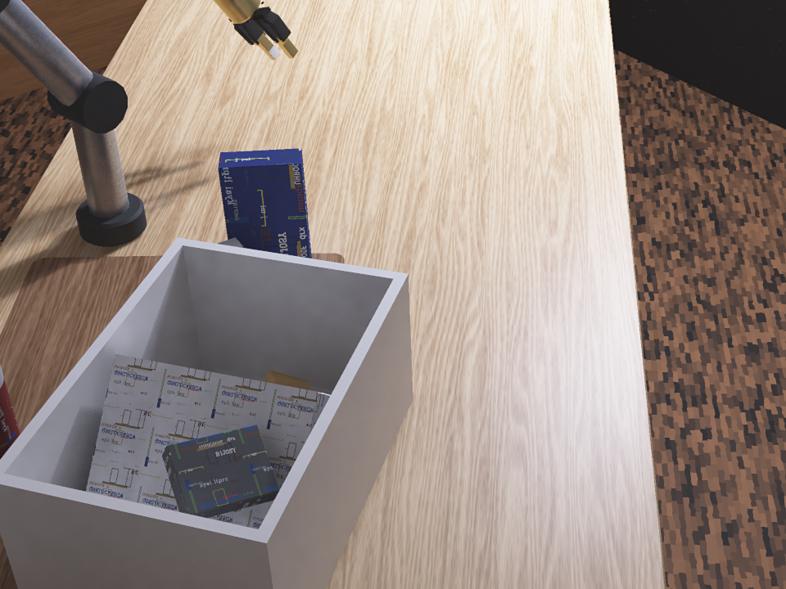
camera-nearest of the box at (266, 200) and the surface at (166, 415) ... The surface at (166, 415).
camera-nearest of the surface at (741, 298) and the surface at (180, 300) ... The surface at (180, 300).
camera-nearest of the surface at (298, 561) and the surface at (214, 238) ... The surface at (298, 561).
spatial distance the box at (266, 200) to the surface at (166, 415) ... 0.4 m.
distance camera to the surface at (598, 333) ... 1.5 m.
distance the surface at (558, 415) to the surface at (298, 561) ... 0.4 m.
